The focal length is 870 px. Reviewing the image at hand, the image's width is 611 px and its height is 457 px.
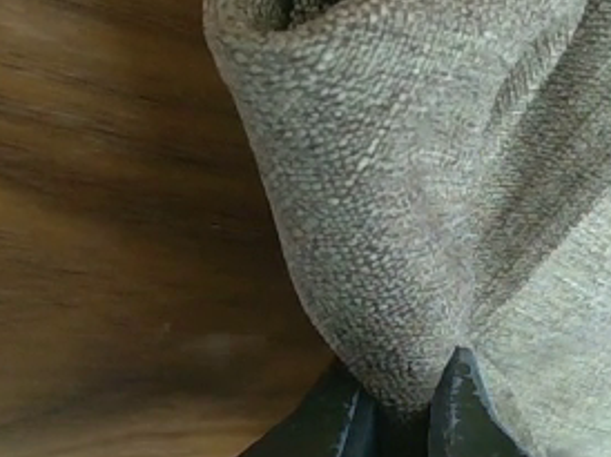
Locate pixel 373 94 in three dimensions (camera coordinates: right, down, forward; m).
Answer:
(0.008, -0.016, 0.104)

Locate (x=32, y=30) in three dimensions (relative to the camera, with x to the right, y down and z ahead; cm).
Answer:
(-3.0, -2.2, 10.4)

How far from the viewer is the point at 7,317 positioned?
12.9 centimetres

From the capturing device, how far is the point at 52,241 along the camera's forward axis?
0.405 ft

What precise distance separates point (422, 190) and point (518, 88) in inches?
1.13

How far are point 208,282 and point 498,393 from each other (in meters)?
0.082

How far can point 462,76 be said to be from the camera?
0.112m

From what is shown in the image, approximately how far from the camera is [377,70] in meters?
0.103

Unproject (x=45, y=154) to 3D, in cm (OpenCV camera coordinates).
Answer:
(-3.2, -0.9, 11.5)

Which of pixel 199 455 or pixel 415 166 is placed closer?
pixel 415 166

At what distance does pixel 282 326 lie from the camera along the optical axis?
0.154 m

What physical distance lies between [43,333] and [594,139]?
9.8 cm

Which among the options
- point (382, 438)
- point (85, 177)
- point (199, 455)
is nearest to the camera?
point (382, 438)

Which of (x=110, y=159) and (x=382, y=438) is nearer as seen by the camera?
(x=382, y=438)

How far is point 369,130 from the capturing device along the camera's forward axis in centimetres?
10.7

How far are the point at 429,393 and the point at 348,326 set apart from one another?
0.047 feet

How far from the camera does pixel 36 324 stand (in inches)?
5.18

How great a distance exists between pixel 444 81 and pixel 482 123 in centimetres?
2.2

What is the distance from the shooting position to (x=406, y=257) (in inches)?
4.68

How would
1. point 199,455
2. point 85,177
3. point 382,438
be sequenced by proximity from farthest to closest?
point 199,455 → point 85,177 → point 382,438

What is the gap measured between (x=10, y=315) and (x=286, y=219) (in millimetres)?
42

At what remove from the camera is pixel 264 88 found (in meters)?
0.102
